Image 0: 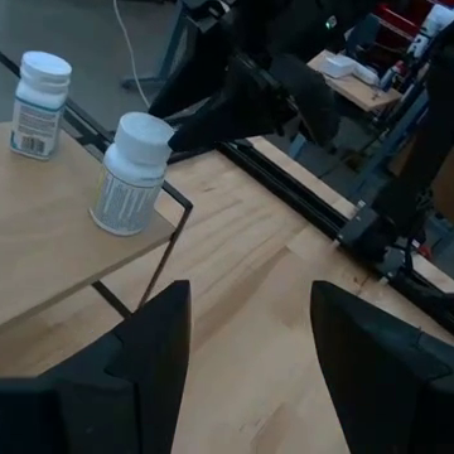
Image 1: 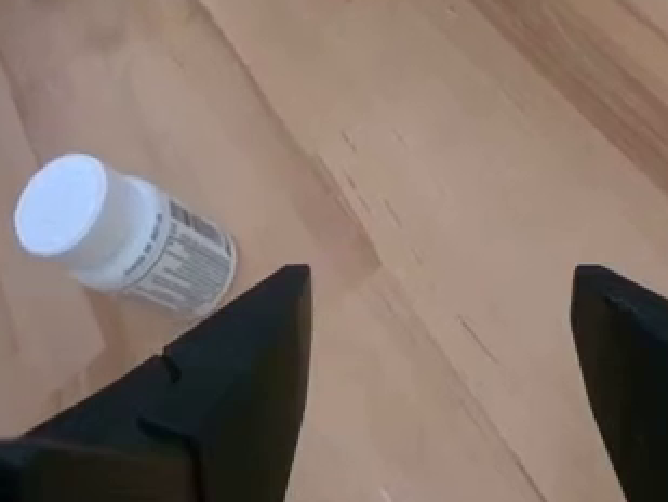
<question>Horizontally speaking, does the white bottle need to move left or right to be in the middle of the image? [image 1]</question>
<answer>right</answer>
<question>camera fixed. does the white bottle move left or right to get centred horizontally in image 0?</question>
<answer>right</answer>
